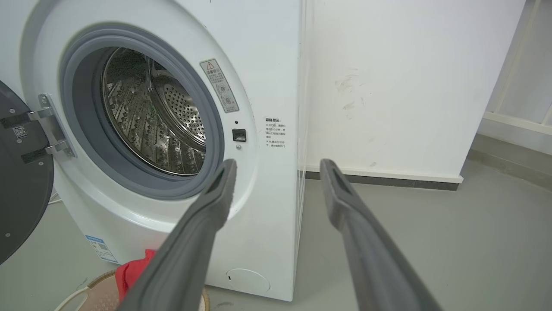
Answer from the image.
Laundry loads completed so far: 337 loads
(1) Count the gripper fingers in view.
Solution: There are two gripper fingers in view.
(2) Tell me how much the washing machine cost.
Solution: I can't tell the washing machine's price from a photo.
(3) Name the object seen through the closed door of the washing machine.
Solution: The door is actually open.
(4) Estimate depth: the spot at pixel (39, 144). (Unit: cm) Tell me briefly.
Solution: 40.3 cm or so.
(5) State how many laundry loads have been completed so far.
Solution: So far, 337 loads have been completed.
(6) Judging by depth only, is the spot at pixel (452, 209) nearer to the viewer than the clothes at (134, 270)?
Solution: no
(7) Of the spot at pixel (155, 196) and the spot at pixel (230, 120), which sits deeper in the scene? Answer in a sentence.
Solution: That would be the spot at pixel (155, 196).
